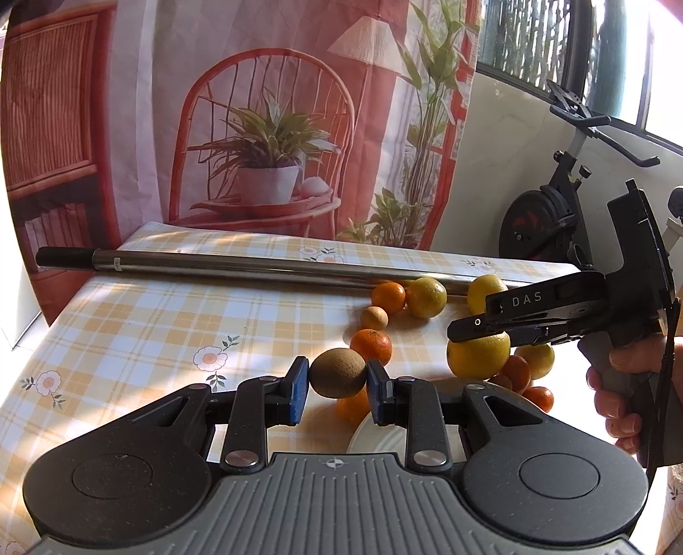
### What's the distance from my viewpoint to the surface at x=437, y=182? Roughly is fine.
98 centimetres.

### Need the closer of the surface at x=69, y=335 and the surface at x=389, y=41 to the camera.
The surface at x=69, y=335.

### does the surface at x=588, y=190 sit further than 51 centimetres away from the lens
Yes.

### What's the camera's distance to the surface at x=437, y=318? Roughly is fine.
36 centimetres.

